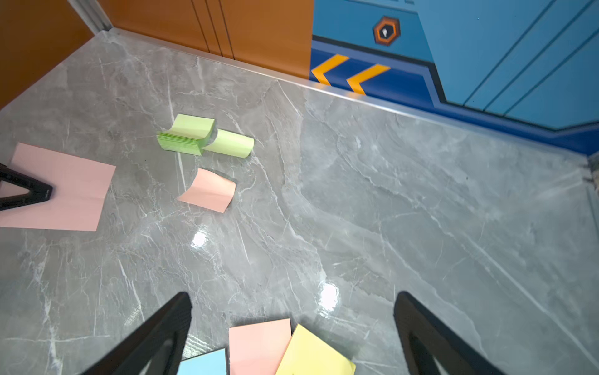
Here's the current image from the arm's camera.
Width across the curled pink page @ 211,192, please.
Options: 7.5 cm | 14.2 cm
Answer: 7.5 cm
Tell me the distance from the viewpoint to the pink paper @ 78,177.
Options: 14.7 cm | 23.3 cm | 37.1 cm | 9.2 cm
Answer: 23.3 cm
